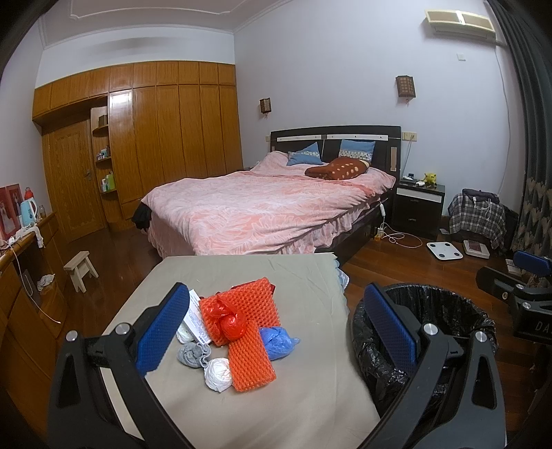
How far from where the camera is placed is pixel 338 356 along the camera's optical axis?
1.013ft

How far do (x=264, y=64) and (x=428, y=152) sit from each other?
109.80 inches

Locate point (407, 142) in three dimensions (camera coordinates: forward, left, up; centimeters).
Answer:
(179.2, -136.7, 88.3)

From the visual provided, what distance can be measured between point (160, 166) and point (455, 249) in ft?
12.41

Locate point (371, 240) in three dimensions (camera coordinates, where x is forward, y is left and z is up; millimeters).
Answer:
(1741, -829, -117)

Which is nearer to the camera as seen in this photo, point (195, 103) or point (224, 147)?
point (195, 103)

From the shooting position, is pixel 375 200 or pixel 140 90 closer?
pixel 375 200

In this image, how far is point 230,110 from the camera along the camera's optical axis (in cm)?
339.1

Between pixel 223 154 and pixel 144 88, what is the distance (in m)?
1.88

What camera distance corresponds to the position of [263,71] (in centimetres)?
279.0

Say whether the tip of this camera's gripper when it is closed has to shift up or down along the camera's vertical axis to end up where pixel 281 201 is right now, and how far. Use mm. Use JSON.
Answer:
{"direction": "up", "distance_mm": 173}

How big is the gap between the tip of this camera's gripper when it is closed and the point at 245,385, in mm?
229

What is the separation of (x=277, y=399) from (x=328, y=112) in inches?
109.22

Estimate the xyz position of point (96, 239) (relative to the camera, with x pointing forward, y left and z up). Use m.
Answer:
(2.268, 2.651, -0.186)

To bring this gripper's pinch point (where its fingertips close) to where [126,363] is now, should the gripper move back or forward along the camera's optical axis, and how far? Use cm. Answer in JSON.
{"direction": "back", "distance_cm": 8.4}

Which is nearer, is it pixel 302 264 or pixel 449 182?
pixel 302 264

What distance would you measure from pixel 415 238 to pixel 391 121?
1.25m

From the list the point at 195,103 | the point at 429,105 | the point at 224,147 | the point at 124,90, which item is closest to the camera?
the point at 429,105

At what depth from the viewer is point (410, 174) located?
1.89 meters

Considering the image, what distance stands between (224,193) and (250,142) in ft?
8.09

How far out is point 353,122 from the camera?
2156 mm

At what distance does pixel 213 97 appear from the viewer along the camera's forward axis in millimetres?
3059

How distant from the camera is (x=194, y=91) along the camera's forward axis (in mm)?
2789

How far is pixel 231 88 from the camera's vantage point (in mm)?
3252

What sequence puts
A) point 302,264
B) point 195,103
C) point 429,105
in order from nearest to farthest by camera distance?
1. point 302,264
2. point 429,105
3. point 195,103

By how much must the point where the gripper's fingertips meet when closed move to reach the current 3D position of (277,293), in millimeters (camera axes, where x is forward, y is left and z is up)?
(365, 0, -124)

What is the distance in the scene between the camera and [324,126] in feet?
7.99
